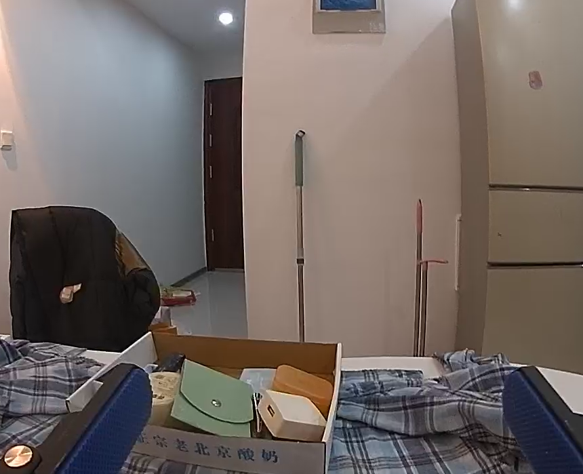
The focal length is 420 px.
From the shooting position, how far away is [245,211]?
1.83m

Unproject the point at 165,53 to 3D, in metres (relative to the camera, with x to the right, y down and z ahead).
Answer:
(-1.213, -1.723, 3.537)

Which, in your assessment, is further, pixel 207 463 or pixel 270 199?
pixel 270 199

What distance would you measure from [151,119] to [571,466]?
372.2 cm

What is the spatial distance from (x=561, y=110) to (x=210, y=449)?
135.5 centimetres

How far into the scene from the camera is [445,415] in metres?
0.32

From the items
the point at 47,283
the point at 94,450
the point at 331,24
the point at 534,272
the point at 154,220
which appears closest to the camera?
the point at 94,450

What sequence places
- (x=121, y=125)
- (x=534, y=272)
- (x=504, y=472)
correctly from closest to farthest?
(x=504, y=472), (x=534, y=272), (x=121, y=125)

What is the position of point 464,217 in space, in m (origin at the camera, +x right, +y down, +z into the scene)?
(0.680, -0.080, 1.544)

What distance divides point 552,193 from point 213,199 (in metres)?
3.85

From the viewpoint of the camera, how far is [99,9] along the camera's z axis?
2.43 m

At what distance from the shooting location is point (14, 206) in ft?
6.13

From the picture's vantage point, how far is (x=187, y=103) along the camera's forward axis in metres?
4.12

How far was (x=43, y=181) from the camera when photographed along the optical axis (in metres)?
2.10

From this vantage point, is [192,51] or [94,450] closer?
[94,450]

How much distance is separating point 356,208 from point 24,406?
1526 mm

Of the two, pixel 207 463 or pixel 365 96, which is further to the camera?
pixel 365 96

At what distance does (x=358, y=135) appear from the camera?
5.609 feet

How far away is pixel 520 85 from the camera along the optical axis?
111.6 centimetres

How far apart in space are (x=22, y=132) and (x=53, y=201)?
0.47 meters

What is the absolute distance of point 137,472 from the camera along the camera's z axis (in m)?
0.28

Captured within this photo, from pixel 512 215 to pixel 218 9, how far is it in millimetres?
3001

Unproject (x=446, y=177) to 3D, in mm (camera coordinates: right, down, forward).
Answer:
(646, -254, 1654)
